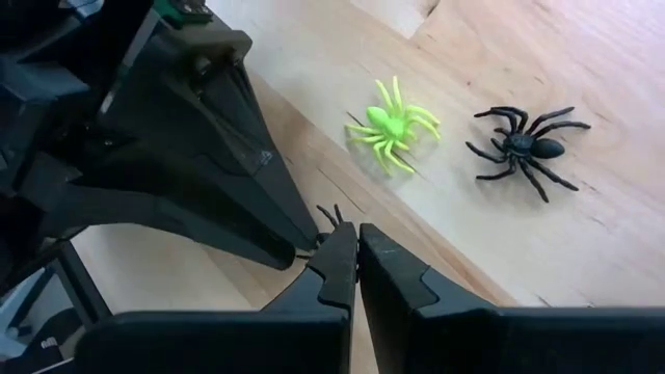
Q: Seen by the camera, which item is not farther left, the small black plastic spider located at <523, 145> or the small yellow-green plastic spider located at <391, 121>?
A: the small black plastic spider
Q: To wedge a folded napkin into the gap between the small yellow-green plastic spider located at <391, 121> and the small black plastic spider located at <523, 145>, which side of the small black plastic spider located at <523, 145> should it go against, from the camera's view: left or right?
A: left
